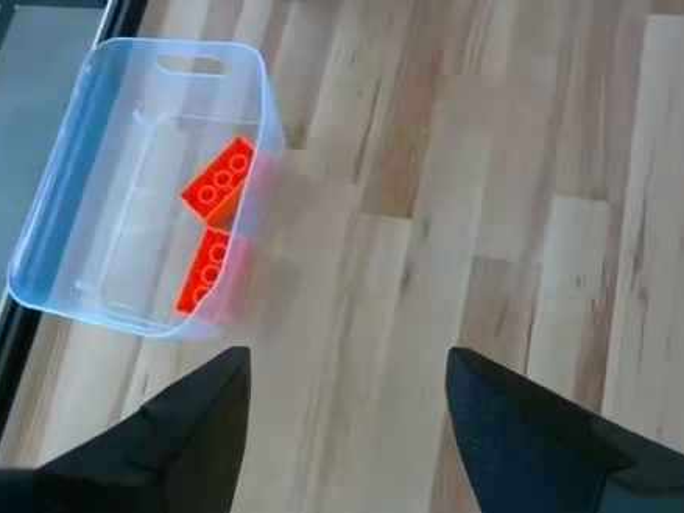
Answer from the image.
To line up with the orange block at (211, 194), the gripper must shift left.
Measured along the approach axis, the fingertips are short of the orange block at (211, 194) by 27 centimetres.
